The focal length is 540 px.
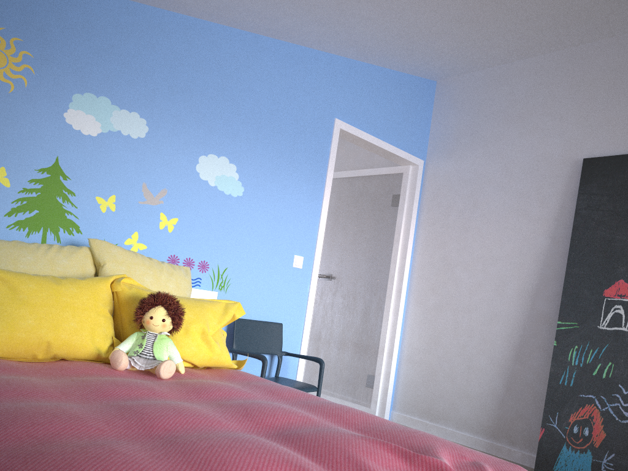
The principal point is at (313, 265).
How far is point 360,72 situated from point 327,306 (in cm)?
200

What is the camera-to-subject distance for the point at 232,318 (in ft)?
8.58

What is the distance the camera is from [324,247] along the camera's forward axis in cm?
500

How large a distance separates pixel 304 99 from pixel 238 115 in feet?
1.81

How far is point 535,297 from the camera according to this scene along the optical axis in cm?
363

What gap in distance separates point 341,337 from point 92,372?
3.00m

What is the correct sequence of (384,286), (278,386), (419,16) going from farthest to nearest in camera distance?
(384,286)
(419,16)
(278,386)

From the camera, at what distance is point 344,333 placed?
467 cm

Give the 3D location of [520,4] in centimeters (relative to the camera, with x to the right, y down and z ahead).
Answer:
(113, -142, 297)

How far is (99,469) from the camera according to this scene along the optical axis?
96cm

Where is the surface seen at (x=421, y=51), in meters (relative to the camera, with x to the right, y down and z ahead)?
(0.74, -1.47, 3.74)

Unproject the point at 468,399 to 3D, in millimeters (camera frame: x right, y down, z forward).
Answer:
(1104, 956, 3871)

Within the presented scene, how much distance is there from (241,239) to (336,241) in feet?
5.64

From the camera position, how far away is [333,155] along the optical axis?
12.4 ft

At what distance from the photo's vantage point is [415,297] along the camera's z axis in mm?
4358

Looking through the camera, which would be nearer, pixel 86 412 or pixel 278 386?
pixel 86 412

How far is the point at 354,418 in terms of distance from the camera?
5.83 ft

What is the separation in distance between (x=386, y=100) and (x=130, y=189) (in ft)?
7.15

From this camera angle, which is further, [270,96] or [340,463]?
[270,96]

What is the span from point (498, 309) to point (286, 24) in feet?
7.69

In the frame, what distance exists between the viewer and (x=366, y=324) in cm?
453

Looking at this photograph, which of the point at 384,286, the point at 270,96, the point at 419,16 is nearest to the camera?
the point at 419,16

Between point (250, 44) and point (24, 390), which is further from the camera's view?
point (250, 44)
